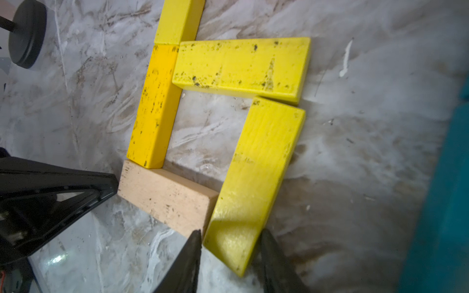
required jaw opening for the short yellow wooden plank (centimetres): 3.0
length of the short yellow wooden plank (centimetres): 8.8
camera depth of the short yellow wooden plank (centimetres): 9.1
